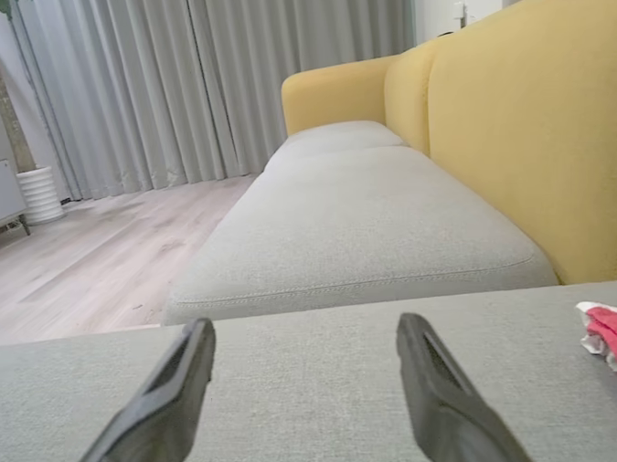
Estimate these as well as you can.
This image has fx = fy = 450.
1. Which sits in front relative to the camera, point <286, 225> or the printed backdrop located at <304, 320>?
I can't find the printed backdrop in this picture.
